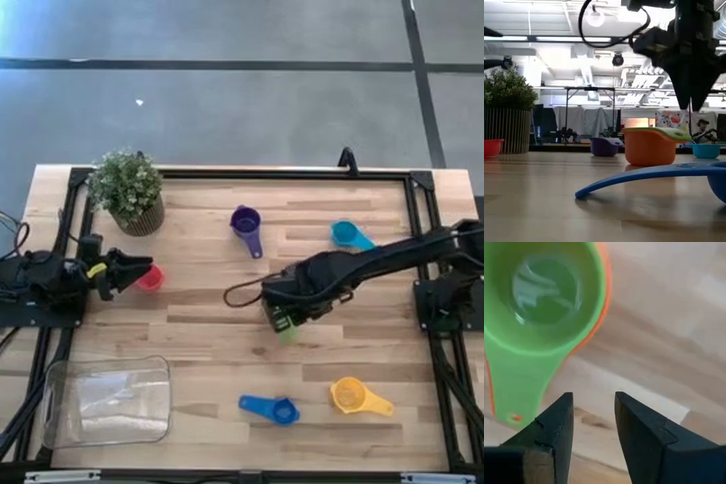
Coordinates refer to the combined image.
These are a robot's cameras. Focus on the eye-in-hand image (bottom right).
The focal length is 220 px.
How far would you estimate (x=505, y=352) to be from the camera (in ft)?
0.41

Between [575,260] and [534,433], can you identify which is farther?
[575,260]

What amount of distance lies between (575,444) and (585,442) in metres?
0.01

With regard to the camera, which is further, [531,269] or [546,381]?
[531,269]

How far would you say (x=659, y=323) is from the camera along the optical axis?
18.9 cm

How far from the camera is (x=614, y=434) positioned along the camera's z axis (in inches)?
8.56

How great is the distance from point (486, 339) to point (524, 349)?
0.02 m

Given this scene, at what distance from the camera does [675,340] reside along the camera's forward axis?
195mm

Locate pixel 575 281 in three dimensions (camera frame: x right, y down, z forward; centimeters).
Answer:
(-2.2, -6.1, 16.3)

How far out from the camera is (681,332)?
0.19 meters

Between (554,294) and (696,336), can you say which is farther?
(696,336)

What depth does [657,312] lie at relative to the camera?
18.6 centimetres

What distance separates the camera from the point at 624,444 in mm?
93

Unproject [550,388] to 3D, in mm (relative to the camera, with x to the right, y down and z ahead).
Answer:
(-50, 24, 197)

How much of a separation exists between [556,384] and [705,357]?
13.3cm

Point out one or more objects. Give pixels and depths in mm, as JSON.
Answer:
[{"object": "green measuring cup", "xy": [538, 288], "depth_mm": 163}]

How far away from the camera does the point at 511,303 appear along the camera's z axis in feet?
0.52
